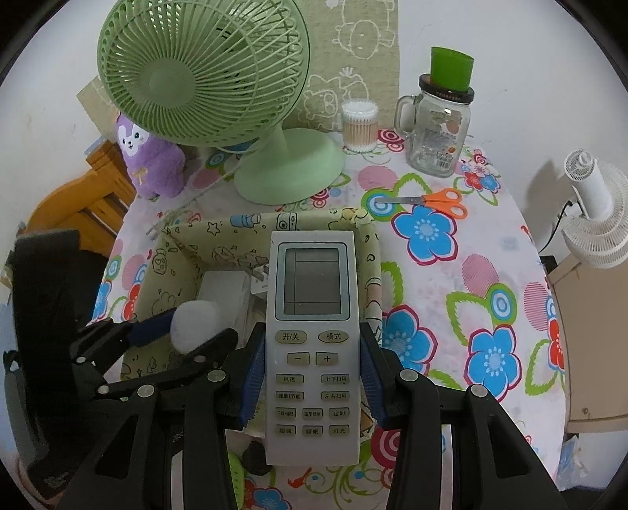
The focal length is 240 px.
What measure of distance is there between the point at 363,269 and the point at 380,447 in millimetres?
169

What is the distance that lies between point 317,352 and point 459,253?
23.0cm

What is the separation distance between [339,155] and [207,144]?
197 mm

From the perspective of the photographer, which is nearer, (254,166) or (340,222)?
(340,222)

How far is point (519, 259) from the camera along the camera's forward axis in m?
0.23

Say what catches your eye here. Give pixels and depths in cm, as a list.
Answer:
- case (194, 325): 16.2 cm
- white air-conditioner remote (311, 314): 10.9 cm
- green desk fan (220, 98): 14.6 cm

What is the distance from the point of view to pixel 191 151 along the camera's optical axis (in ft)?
1.35

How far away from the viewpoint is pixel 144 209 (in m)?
0.38

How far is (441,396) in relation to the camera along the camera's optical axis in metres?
0.07

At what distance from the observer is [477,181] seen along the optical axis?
0.29m

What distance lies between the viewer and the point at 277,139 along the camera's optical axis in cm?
29.7

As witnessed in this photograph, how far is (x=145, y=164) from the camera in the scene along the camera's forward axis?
30.7 centimetres

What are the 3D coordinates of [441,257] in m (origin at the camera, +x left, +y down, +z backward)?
(-0.148, -0.012, -0.248)

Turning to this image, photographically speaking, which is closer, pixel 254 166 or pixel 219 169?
pixel 254 166

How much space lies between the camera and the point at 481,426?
45 mm

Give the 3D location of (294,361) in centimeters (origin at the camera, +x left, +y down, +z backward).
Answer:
(0.8, 4.2, -10.2)

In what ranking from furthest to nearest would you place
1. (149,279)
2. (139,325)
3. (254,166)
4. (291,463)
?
(254,166), (149,279), (139,325), (291,463)

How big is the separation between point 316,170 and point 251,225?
17.6 centimetres
